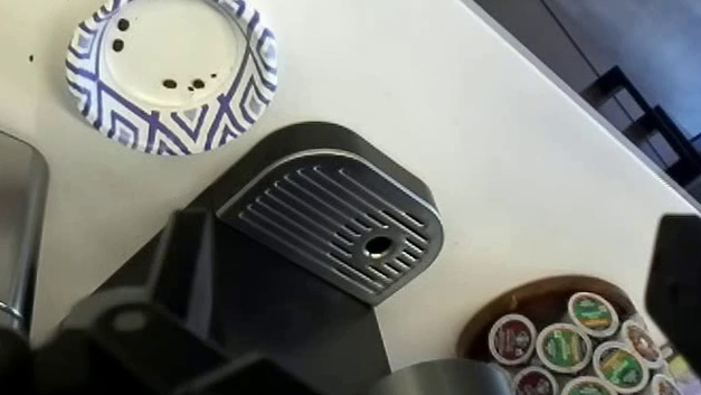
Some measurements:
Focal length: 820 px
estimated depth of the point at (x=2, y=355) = 10 cm
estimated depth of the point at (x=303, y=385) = 10 cm
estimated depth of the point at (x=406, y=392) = 56 cm
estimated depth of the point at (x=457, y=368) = 58 cm
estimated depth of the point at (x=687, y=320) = 15 cm
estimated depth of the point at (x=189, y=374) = 10 cm
